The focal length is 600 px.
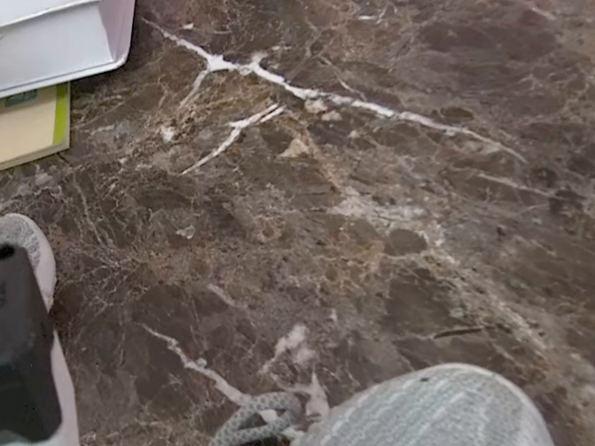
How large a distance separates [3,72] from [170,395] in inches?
10.12

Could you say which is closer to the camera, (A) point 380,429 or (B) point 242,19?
(A) point 380,429

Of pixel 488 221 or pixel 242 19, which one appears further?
pixel 242 19

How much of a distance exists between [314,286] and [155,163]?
5.07 inches

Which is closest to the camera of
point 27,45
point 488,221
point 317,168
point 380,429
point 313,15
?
point 380,429

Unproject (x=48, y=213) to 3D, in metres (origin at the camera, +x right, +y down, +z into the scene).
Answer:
(-0.142, -0.006, 0.325)

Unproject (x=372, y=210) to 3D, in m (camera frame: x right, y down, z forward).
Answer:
(0.032, -0.003, 0.301)

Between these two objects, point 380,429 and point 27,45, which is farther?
point 27,45

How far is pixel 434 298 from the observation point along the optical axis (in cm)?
26.3

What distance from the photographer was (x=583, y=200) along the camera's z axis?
0.963 ft

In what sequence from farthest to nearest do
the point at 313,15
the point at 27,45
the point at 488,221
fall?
the point at 313,15, the point at 27,45, the point at 488,221

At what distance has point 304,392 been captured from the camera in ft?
0.771

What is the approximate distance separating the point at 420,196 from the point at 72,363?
6.95 inches

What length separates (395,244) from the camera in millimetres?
285

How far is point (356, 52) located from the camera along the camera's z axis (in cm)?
39.3

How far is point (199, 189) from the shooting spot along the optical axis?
324 millimetres

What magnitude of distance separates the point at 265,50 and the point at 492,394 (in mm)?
277

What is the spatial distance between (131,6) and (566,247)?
33.0cm

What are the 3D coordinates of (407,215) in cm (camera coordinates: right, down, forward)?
(4.6, -0.1, 29.7)

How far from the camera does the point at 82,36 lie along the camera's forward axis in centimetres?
37.7

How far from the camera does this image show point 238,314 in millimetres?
264

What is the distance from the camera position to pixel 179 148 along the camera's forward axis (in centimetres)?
35.1

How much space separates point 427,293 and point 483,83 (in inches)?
5.35
